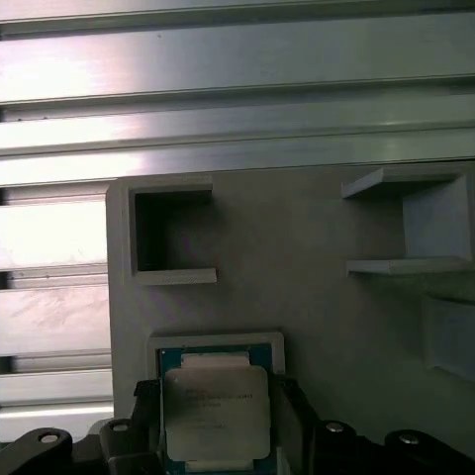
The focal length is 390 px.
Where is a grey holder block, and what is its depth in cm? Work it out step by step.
Pixel: (437, 200)
Endpoints: (408, 172), (413, 273)
Apparent size = sqrt((413 - 408)^2 + (273 - 172)^2) = 101 px
Actual size ≈ 3.6 cm
Distance = focal length * actual size / apparent size = 390 * 3.6 / 101 = 13.9 cm
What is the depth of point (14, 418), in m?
0.182
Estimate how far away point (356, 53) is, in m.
0.186
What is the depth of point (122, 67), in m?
0.187
